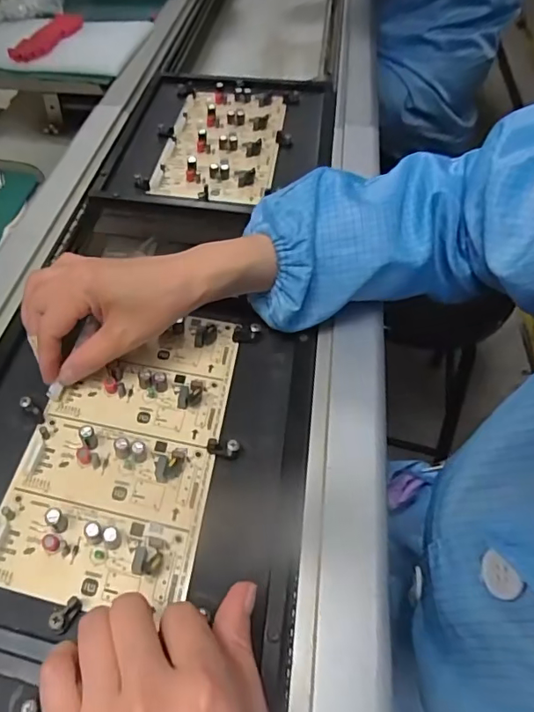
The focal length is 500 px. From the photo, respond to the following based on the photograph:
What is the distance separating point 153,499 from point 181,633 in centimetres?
11.3

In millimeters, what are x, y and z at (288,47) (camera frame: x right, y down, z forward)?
(29, -652, 1068)

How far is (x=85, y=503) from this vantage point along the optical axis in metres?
0.306

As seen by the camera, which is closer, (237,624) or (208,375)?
(237,624)

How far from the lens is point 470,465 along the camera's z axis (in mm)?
283

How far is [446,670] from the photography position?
0.930 ft

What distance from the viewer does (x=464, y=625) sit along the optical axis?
265 mm

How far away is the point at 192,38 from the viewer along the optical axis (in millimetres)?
908

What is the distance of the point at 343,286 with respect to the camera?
0.370 m

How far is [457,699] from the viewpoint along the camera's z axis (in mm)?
268

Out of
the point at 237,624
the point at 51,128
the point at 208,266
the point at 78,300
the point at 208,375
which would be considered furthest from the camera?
the point at 51,128

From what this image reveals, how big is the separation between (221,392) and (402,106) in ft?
3.174

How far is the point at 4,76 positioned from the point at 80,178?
285 mm

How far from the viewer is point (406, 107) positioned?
43.97 inches

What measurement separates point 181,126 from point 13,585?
20.52 inches

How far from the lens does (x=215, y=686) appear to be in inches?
7.36

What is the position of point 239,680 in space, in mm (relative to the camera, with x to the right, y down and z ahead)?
(-14, 129, 207)

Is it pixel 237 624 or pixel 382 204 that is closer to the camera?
pixel 237 624

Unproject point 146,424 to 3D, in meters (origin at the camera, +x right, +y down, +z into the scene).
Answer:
(-0.089, 0.048, 0.346)

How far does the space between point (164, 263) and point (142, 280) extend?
0.022m

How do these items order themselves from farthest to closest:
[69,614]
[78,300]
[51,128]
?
[51,128] → [78,300] → [69,614]

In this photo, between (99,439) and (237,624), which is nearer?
(237,624)

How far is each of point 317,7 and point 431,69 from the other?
0.336m
